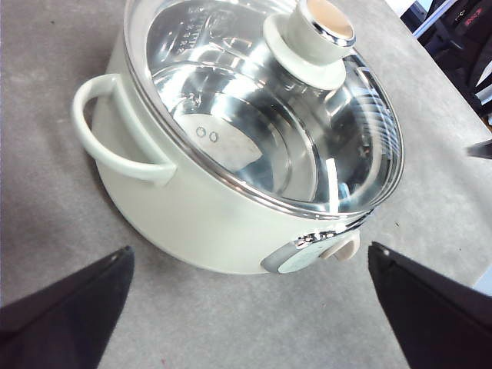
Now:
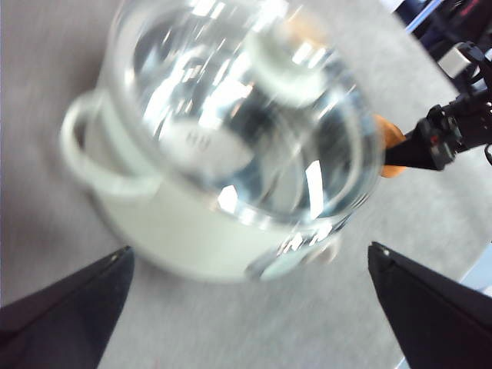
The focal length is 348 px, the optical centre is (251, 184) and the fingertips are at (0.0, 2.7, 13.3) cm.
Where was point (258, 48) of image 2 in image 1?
[278, 32]
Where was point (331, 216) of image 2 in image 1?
[353, 210]
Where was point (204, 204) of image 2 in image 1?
[223, 191]
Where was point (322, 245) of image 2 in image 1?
[345, 239]
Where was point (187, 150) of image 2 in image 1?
[199, 140]
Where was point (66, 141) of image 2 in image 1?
[78, 116]
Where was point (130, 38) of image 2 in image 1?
[145, 19]
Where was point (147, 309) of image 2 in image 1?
[155, 301]
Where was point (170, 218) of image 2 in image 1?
[185, 206]
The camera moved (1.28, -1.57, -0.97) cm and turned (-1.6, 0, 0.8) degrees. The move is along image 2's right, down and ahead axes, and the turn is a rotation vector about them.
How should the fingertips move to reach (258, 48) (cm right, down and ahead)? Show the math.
Match in image 1: (278, 32)
Lens distortion: small
Without the rotation = (278, 32) rotated by (1.6, 0, -0.8) degrees = (276, 20)
Shift in y = 20 - 48 = -28 px
Pixels from centre = 20 - 184 = -164 px
Depth = (focal length · move down - pixels from centre · move ahead) / shift = (348 · (-1.57) - (-164) · (-0.97)) / (-28) = (-546.36 - 159.08) / (-28) = -705.44 / (-28) = 25.2 cm
Right of the camera = (x - centre x) · depth / focal length = (258 - 251) · 25.2 / 348 = 0.5 cm
Down from the camera = (y - centre y) · depth / focal length = (48 - 184) · 25.2 / 348 = -9.8 cm
From the fingertips = (right, down, depth) - fingertips = (0.5, -9.8, 25.2) - (0.0, 2.7, 13.3) = (0.5, -12.5, 11.9) cm
Between the fingers? no
